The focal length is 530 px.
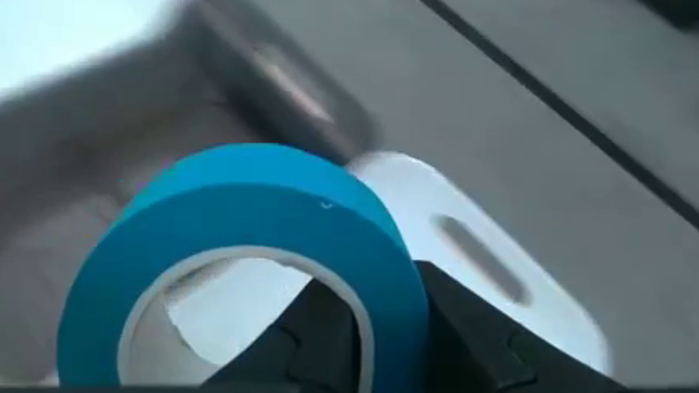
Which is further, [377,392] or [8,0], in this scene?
[8,0]

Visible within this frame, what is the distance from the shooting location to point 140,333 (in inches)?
3.47

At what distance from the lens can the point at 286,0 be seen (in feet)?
5.41

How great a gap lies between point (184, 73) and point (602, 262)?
4.457ft

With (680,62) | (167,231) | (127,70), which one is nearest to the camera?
(167,231)

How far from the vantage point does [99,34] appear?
345 millimetres

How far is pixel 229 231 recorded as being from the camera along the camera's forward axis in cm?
7.9

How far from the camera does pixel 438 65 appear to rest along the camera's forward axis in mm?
1682

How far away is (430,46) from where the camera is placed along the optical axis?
5.638ft

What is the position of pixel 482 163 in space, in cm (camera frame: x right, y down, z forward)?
(37.5, -9.5, 150.9)

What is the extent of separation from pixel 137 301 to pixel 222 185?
0.077ft

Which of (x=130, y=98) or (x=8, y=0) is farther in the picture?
(x=8, y=0)

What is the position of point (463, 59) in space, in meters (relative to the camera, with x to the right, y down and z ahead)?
(0.367, -0.446, 1.724)

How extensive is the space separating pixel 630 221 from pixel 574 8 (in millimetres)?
940

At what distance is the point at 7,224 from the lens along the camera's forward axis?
0.883 feet

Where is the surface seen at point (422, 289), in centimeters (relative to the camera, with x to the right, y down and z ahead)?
(1.1, 1.5, 8.4)

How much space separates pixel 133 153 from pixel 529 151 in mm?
1430

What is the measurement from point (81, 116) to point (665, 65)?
218.8 cm

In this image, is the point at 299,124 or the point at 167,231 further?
the point at 299,124

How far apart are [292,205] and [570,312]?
19.6cm

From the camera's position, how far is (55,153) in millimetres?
288

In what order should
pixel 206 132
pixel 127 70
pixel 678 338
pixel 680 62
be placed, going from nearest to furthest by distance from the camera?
pixel 127 70, pixel 206 132, pixel 678 338, pixel 680 62

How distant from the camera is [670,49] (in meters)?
2.05
